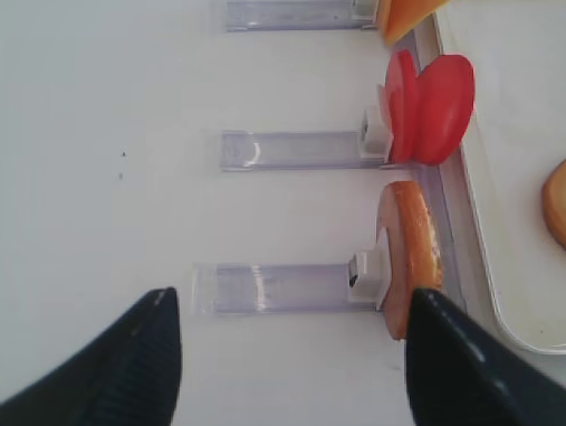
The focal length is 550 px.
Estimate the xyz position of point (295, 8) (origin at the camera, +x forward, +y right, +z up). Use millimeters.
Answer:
(502, 11, 191)

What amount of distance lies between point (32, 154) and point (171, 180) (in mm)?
112

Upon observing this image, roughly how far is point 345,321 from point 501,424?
1.000 ft

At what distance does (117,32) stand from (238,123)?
5.81 inches

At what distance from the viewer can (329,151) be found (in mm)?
435

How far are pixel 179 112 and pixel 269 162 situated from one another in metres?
0.089

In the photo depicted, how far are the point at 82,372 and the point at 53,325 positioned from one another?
0.318 m

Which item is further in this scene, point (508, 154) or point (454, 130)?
point (508, 154)

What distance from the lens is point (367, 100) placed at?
1.501 ft

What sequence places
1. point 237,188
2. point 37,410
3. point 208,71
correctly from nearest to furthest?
point 37,410 → point 237,188 → point 208,71

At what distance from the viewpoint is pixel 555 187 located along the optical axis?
0.403m

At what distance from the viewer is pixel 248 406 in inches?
13.81

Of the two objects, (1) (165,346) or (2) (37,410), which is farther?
(1) (165,346)

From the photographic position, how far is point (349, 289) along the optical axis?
0.367m

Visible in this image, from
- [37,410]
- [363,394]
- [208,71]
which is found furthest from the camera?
[208,71]

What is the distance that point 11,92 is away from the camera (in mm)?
458

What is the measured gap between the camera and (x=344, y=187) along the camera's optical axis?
1.380ft

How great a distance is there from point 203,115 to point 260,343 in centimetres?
19.2

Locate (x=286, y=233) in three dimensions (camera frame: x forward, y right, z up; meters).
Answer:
(0.403, 0.002, -0.015)

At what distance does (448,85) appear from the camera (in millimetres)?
371

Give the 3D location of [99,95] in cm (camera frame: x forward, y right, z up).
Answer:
(45.7, -15.3, 9.8)

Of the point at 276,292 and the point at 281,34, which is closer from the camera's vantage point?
the point at 276,292

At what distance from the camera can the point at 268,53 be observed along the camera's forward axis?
1.573 ft
